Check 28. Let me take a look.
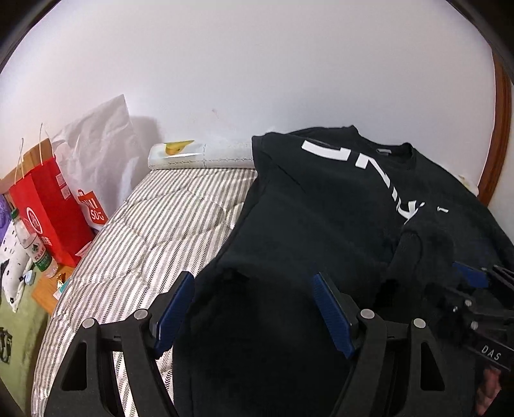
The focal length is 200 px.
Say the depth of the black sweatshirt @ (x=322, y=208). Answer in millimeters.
It's roughly 199 mm from the lens.

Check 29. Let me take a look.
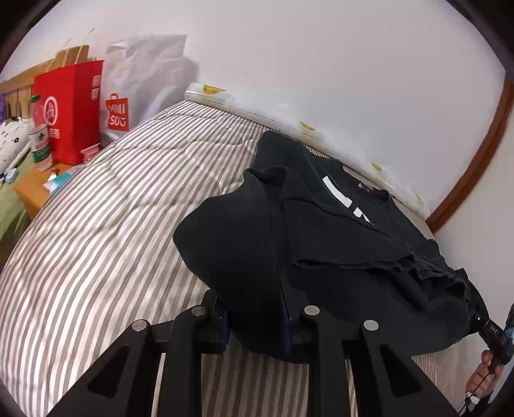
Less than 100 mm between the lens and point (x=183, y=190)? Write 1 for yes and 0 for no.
0

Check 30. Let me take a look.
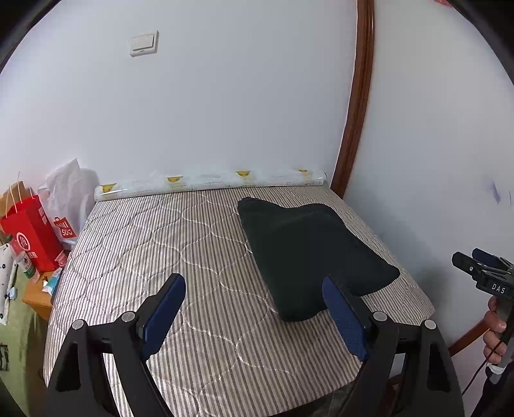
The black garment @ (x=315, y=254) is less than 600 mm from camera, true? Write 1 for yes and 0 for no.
1

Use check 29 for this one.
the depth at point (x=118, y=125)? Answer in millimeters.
Looks like 361 mm.

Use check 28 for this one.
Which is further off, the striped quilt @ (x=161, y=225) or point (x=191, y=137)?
Point (x=191, y=137) is farther.

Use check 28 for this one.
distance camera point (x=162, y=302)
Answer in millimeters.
About 78 mm from the camera.

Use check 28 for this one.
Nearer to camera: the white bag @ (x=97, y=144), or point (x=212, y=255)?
Point (x=212, y=255) is closest.

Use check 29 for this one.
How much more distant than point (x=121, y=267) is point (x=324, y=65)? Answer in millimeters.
232 mm behind.

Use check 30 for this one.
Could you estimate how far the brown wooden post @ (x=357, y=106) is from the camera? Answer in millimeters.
Depth: 608 mm.

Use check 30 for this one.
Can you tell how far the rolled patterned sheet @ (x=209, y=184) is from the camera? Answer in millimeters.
I'd estimate 649 mm.

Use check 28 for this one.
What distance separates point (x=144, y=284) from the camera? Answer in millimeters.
That's 161 mm.

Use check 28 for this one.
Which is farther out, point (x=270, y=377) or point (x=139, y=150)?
My answer is point (x=139, y=150).

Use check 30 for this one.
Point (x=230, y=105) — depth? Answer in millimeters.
It's about 560 mm away.

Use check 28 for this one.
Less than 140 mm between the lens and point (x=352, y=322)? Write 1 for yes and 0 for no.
1

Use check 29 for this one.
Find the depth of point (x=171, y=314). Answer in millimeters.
Point (x=171, y=314) sits about 115 mm away.

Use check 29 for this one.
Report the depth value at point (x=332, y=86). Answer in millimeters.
It's 387 mm away.

